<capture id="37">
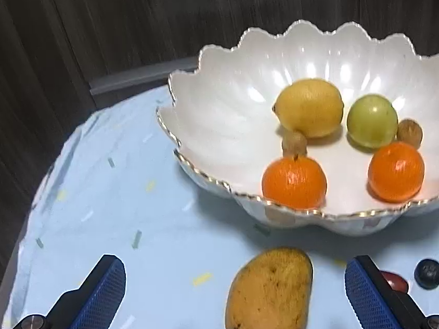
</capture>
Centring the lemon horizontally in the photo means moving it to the left.
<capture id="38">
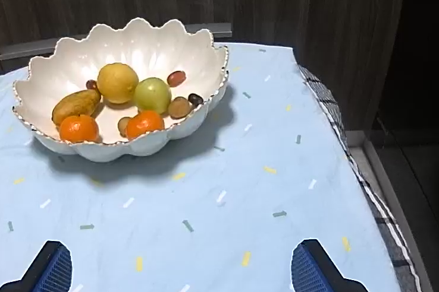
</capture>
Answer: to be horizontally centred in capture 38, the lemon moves right.
